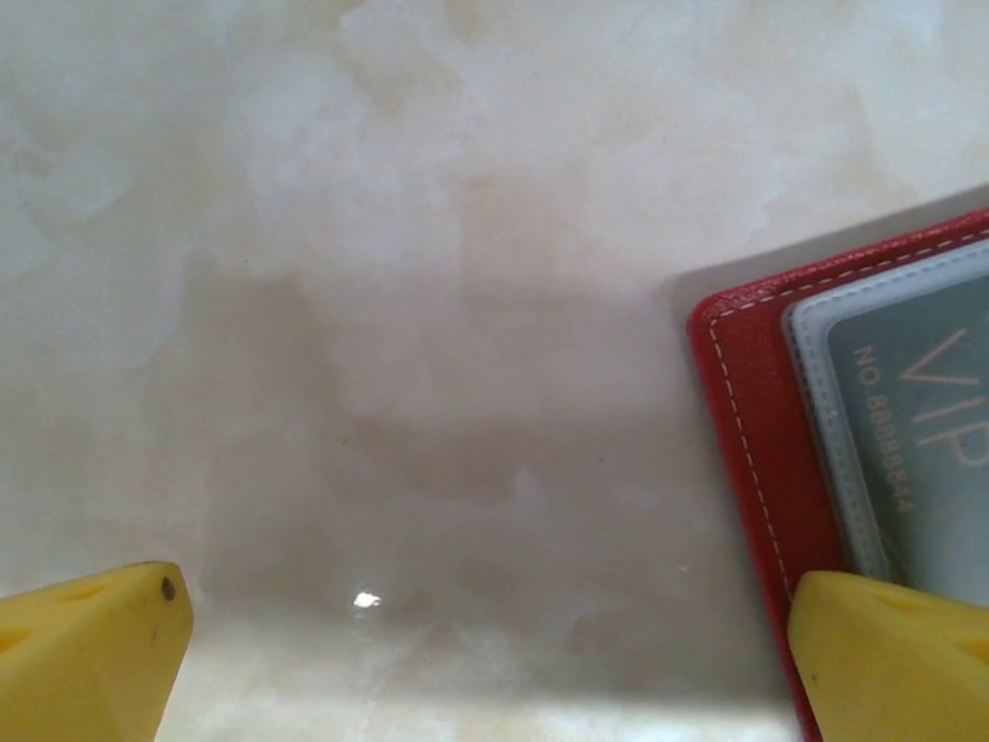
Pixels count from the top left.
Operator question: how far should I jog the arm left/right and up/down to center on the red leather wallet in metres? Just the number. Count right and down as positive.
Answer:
+0.04, -0.03
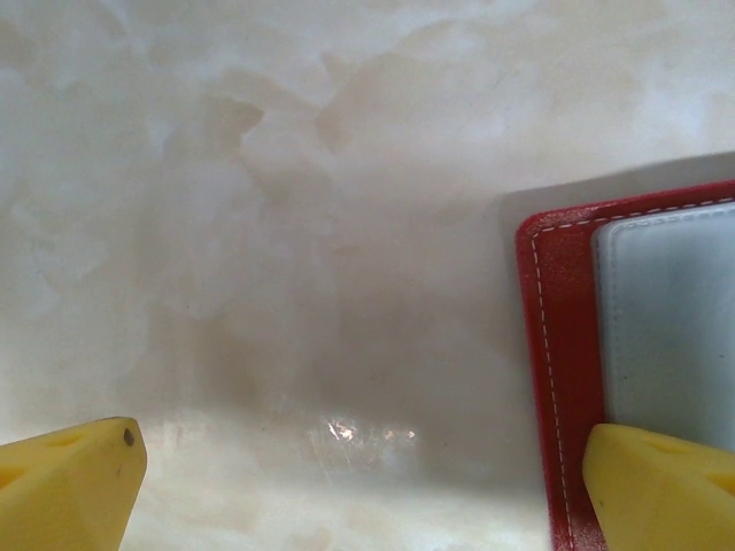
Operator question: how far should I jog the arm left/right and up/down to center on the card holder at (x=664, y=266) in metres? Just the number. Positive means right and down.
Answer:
+0.06, -0.04
